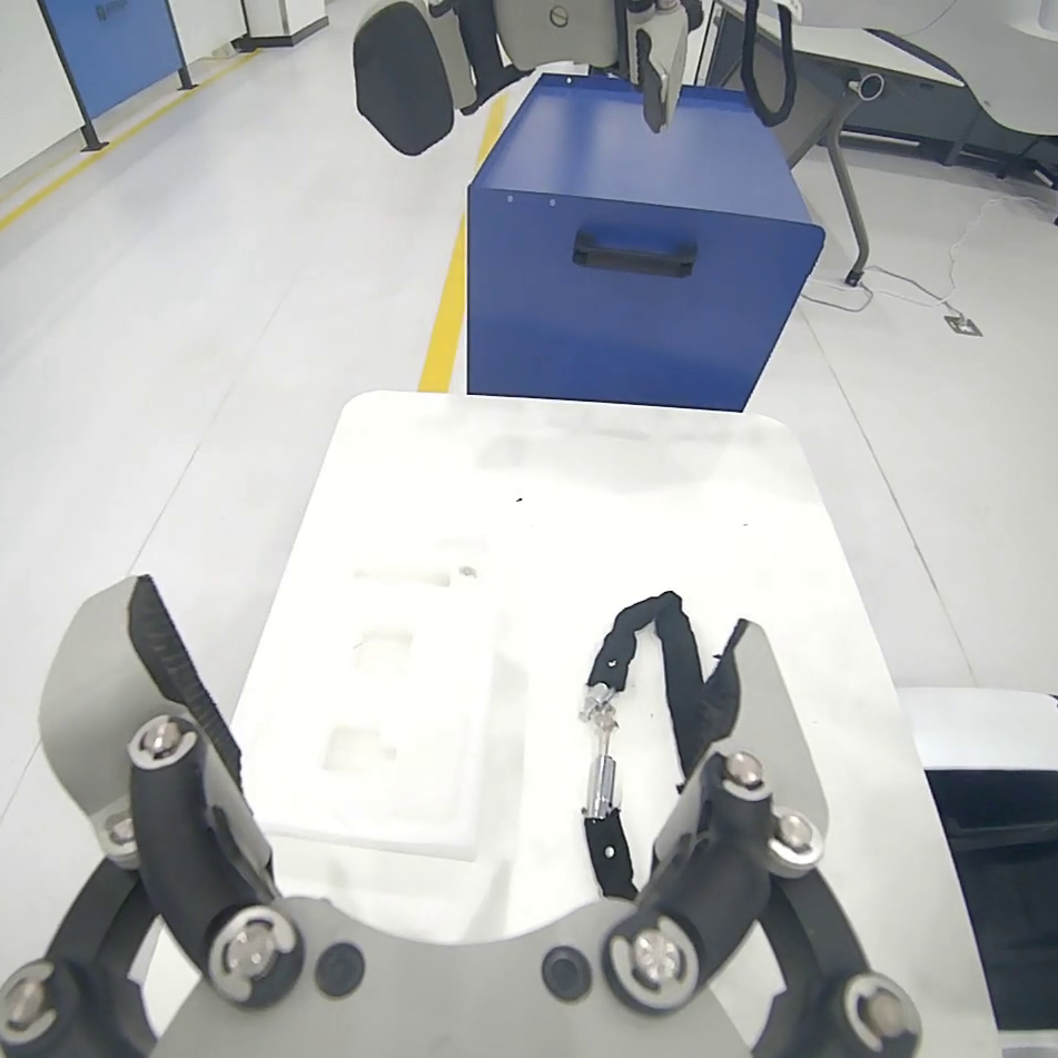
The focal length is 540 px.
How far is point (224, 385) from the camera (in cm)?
172.5
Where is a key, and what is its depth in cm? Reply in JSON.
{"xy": [599, 710], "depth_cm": 47.0}
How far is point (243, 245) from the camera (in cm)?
228.8
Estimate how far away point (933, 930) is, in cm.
36.3
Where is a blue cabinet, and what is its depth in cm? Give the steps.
Pixel: (632, 299)
Edge pixels: (468, 230), (818, 254)
Span in pixels = √((818 - 468)² + (254 - 230)²) = 351 px
Real span ≈ 40.7 cm
Depth = focal length · real span / span in pixels = 540 · 40.7 / 351 = 62.6 cm
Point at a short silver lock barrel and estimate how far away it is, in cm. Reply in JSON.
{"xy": [599, 780], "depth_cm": 43.0}
